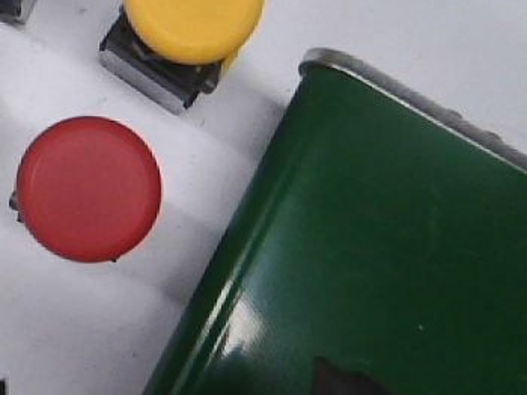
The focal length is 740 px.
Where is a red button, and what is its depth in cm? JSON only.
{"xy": [88, 180], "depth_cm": 19.3}
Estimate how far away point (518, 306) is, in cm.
21.3
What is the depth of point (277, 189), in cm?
20.7
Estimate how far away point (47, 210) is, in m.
0.192
